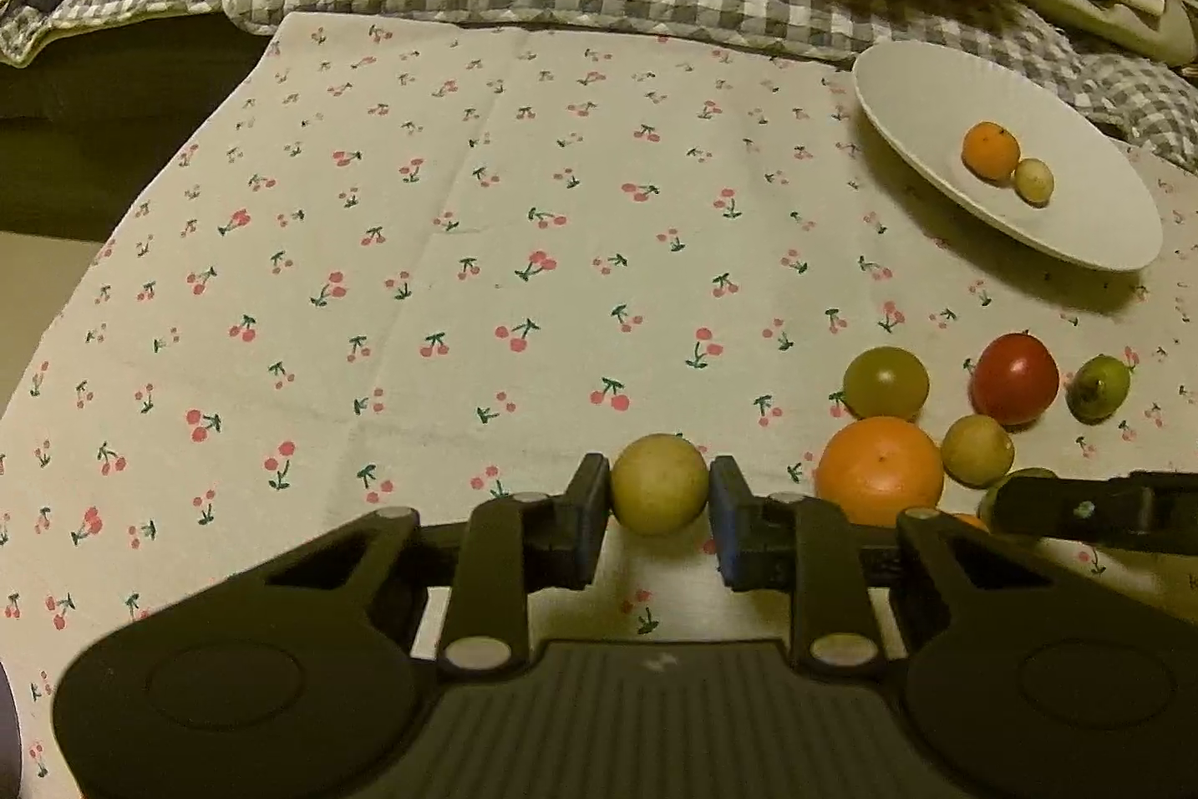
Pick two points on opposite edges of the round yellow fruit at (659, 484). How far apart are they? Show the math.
Real span ~ 2.4 cm
Endpoints: (659, 434), (659, 534)
Span in the image = 534 - 434 = 100 px
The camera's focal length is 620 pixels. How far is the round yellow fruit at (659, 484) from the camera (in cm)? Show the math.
Depth = focal length * real span / span in the image = 620 * 2.4 / 100 = 14.9 cm
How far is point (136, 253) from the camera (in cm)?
22.6
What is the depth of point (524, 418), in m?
0.209
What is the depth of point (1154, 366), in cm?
26.3
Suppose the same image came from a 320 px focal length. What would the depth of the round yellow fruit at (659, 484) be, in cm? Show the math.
Depth = focal length * real span / span in the image = 320 * 2.4 / 100 = 7.7 cm
